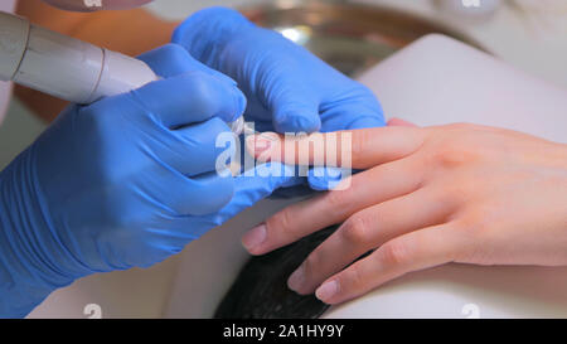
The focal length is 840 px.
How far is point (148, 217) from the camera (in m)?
0.329
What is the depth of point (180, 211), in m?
0.336
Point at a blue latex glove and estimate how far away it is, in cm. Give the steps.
Pixel: (279, 78)
Edge pixels: (185, 20), (384, 124)
Size in pixels = √((384 - 185)² + (124 - 20)²) = 225 px
Physical size ≈ 10.5 cm
Depth = focal length · physical size / size in pixels = 840 · 10.5 / 225 = 39.2 cm
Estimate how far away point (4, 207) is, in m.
0.344
